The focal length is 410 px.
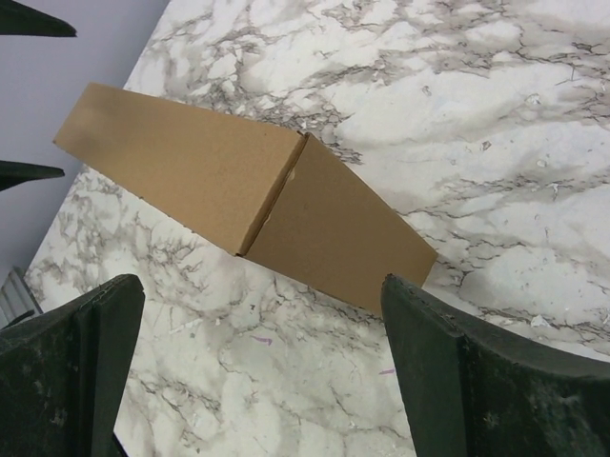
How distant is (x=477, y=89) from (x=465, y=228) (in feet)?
0.388

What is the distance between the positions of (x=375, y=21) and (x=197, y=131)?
298 millimetres

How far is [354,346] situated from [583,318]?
15.1 cm

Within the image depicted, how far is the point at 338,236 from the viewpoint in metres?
0.212

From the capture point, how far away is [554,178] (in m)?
0.290

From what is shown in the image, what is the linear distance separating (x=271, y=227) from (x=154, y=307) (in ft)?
1.162

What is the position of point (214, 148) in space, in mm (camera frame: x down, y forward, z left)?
(-40, 202, 45)

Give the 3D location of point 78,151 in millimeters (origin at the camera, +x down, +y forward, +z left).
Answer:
(-56, 290, 165)

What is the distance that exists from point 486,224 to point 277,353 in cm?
19.9

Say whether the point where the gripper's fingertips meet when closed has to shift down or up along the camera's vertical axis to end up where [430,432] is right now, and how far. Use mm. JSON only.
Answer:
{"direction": "down", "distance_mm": 31}

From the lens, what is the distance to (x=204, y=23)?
0.633m

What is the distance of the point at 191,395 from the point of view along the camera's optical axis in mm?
401

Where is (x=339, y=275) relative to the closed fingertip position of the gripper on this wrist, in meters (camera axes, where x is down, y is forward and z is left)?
(0.006, 0.077, -0.034)

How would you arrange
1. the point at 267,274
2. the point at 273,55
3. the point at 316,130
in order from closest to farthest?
the point at 267,274
the point at 316,130
the point at 273,55

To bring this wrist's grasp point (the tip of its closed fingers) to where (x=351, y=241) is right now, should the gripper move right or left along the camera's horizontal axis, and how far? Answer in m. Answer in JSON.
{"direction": "right", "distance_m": 0.040}

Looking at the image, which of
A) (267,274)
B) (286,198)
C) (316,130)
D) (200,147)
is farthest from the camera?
(316,130)

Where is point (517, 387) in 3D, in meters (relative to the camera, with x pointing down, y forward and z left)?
(0.025, 0.067, -0.033)

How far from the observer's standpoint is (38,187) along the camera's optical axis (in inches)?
28.45

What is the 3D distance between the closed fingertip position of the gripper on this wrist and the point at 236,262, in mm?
284

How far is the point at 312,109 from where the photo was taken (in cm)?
43.9

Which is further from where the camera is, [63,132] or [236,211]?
[63,132]

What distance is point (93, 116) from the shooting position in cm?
29.5

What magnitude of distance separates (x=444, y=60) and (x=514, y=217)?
0.158 metres

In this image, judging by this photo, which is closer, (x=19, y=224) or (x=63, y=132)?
(x=63, y=132)

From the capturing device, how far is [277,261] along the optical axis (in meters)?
0.184

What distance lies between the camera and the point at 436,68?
0.371m

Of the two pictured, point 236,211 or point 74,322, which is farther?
point 236,211
